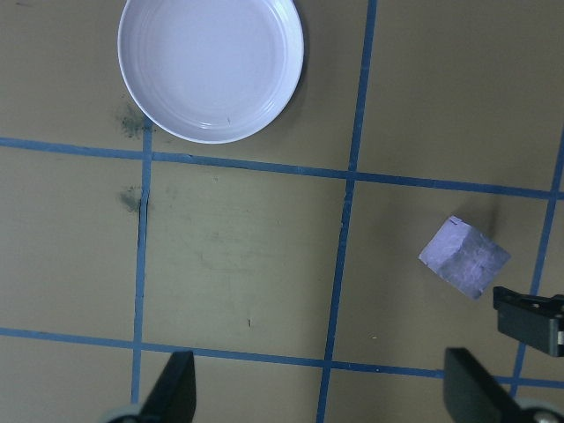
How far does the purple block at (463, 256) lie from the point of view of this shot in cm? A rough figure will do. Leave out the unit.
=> 43
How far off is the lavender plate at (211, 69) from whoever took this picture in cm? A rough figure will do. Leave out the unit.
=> 46
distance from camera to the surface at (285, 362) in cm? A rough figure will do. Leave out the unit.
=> 51
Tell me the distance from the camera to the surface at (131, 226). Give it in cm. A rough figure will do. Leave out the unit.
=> 49
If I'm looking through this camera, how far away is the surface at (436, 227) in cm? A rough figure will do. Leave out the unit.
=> 49
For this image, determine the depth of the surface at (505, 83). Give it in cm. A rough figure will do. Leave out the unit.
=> 46
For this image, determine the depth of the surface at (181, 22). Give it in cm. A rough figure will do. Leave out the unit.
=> 45
